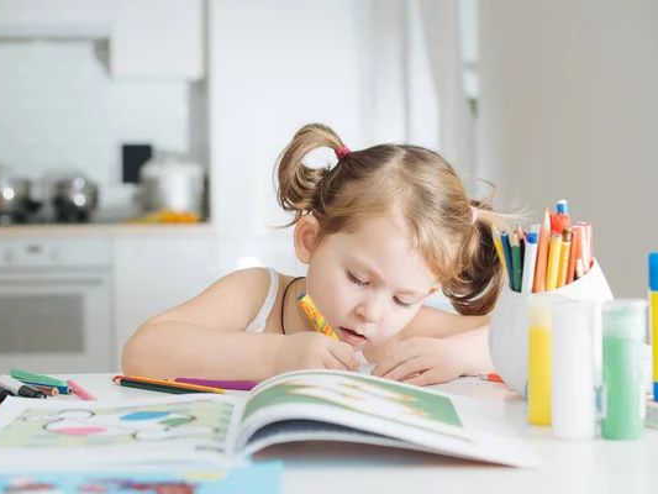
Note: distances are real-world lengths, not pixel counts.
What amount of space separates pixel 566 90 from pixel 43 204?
2.57 meters

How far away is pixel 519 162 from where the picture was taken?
2.82 m

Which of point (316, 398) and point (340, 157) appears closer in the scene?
point (316, 398)

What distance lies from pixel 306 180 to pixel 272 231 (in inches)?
102

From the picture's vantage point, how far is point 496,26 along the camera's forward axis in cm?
307

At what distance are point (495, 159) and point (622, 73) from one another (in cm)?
117

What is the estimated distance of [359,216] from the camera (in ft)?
3.90

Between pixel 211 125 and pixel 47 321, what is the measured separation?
1.04 meters

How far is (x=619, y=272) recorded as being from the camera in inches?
78.8

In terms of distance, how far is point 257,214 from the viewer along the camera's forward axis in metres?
3.91

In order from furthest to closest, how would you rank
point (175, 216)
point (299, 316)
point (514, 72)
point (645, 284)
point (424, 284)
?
point (175, 216) → point (514, 72) → point (645, 284) → point (299, 316) → point (424, 284)

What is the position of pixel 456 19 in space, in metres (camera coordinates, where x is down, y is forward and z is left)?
(-0.83, 3.41, -0.46)

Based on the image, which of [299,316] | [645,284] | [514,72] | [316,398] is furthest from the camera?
[514,72]

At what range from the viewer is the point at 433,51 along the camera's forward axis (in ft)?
11.6

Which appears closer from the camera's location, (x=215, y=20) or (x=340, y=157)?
(x=340, y=157)

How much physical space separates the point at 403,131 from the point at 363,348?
295 centimetres

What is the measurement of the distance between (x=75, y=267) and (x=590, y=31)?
2294mm

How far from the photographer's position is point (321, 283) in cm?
120

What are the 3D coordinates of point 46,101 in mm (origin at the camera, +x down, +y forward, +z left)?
(-661, 4269, 1288)

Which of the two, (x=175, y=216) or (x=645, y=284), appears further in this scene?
(x=175, y=216)

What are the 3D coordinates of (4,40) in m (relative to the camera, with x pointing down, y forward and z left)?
(-0.94, 4.24, 1.47)

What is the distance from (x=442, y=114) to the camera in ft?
11.7

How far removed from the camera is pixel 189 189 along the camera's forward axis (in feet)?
13.0
